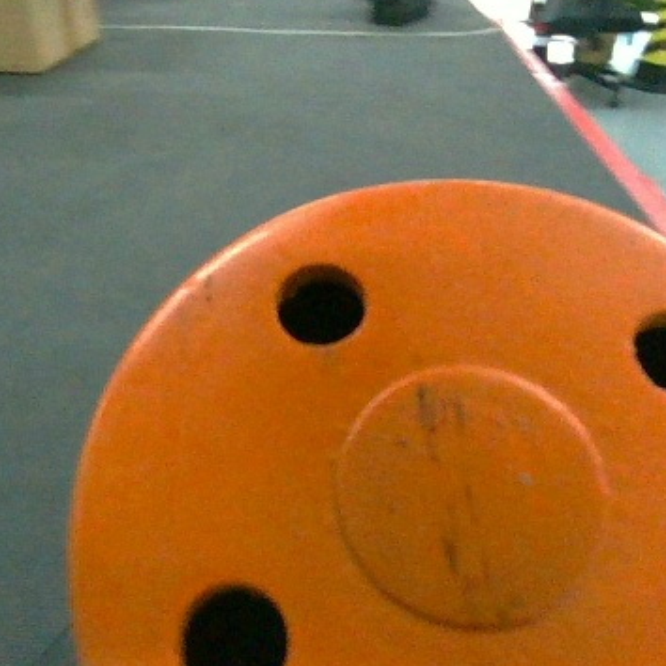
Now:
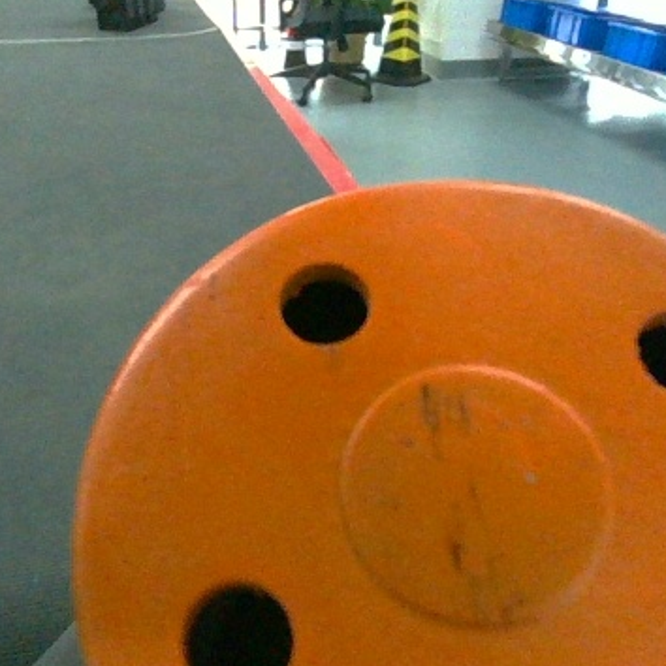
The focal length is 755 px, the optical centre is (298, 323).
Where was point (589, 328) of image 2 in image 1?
moved
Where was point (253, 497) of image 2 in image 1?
moved
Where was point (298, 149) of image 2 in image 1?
[609, 185]
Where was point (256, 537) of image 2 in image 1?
moved
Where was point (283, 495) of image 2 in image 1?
moved
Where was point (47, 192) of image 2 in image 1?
hidden
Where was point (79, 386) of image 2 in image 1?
hidden
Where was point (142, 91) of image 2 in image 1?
[422, 97]
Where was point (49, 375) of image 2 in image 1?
hidden
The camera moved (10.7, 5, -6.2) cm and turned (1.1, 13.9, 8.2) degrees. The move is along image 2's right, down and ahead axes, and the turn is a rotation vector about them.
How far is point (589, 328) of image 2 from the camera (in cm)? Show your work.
In image 1: it moved, so can't triangulate
Depth ≈ 7.3 cm
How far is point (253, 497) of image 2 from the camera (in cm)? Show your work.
In image 1: it moved, so can't triangulate
Depth ≈ 7.1 cm
